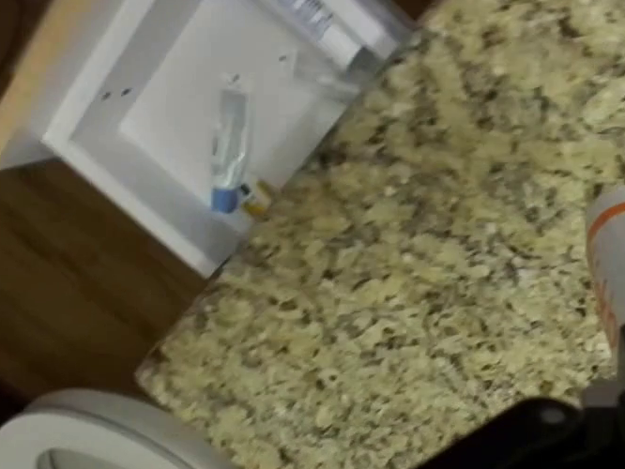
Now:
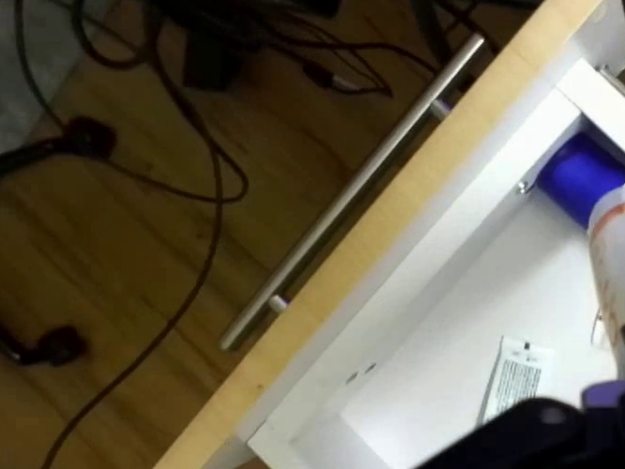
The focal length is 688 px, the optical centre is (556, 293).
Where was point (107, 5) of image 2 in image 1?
out of view
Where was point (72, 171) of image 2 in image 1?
out of view
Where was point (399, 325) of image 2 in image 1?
[130, 57]
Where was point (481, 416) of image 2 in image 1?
[216, 129]
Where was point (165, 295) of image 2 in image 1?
hidden
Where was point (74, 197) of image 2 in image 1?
out of view
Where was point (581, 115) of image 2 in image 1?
out of view
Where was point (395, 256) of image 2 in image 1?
[100, 3]
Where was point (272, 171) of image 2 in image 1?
out of view
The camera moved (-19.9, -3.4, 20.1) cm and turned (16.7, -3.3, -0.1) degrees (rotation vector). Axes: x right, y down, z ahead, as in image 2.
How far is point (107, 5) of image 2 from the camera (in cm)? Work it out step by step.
Same point in image 1: out of view, so can't triangulate
Depth by eye ~ 121.7 cm
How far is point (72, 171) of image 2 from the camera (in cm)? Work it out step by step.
Same point in image 1: out of view, so can't triangulate
Depth by eye ~ 126.5 cm
